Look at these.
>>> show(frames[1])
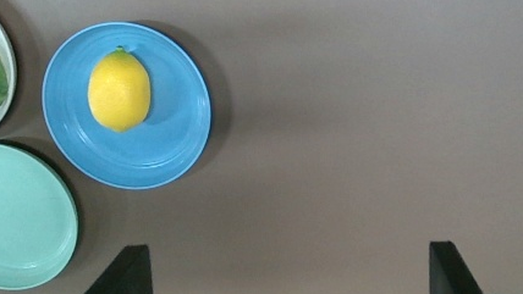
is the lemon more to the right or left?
left
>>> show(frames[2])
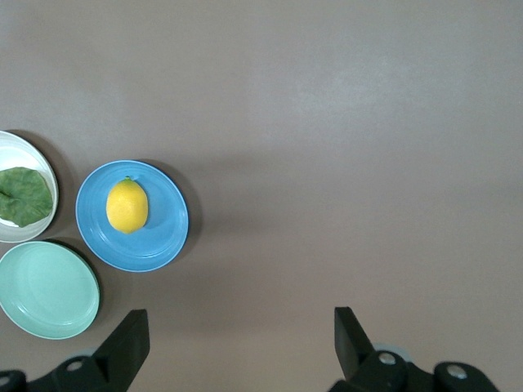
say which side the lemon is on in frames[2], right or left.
left
